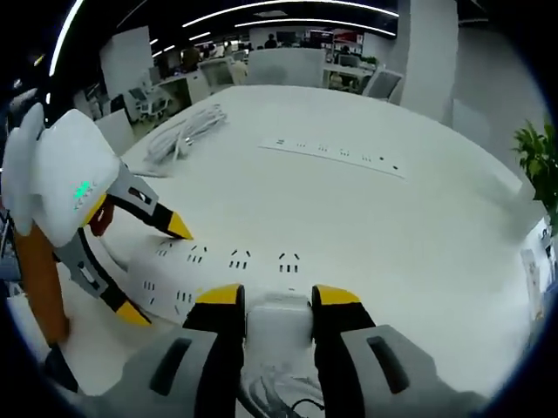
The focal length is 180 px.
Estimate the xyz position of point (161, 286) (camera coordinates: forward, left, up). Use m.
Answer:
(0.137, 0.110, -0.073)

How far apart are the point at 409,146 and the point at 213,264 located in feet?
1.536

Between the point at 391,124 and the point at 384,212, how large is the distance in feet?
1.252

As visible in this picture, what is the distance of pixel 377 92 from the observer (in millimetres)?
1064

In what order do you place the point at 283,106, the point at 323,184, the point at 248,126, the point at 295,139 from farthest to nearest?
the point at 283,106, the point at 248,126, the point at 295,139, the point at 323,184

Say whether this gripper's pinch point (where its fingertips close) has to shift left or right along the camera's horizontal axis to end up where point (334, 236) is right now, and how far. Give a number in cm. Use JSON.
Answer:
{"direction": "right", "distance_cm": 5.3}

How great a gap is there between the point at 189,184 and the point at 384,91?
1.565 metres

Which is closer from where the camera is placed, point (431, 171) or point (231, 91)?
point (431, 171)

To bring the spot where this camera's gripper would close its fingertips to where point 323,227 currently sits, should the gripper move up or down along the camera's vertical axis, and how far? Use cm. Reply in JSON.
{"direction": "up", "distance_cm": 3.4}

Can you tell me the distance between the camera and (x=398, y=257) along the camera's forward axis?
17.7 cm

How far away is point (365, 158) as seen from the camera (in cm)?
30.3

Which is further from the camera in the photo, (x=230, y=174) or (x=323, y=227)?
(x=230, y=174)

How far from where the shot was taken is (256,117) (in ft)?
1.441

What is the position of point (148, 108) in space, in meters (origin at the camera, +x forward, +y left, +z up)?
(2.072, 2.078, 1.625)

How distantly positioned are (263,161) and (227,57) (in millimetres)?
1675

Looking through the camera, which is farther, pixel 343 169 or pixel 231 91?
pixel 231 91

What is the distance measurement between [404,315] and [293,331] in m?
0.144

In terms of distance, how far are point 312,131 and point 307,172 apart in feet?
0.496

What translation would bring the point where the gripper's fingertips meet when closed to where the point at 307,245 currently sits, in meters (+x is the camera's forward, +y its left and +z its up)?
(0.070, -0.020, 0.016)

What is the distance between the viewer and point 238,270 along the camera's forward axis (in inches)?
6.16

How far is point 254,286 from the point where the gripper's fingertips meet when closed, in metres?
0.041

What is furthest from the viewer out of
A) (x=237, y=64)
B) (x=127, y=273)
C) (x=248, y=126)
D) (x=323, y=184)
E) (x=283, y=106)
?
(x=237, y=64)

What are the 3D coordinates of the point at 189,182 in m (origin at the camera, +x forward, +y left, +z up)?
(0.279, 0.147, 0.045)

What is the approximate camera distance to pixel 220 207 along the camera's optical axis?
0.239 m

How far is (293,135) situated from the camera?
1.188 feet

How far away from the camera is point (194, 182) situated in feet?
0.911

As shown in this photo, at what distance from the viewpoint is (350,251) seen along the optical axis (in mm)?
189
